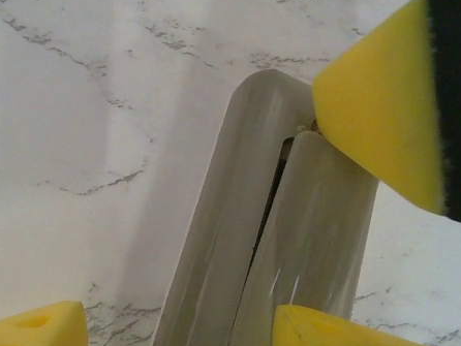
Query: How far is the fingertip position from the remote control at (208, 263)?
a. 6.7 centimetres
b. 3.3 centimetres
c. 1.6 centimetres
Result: c
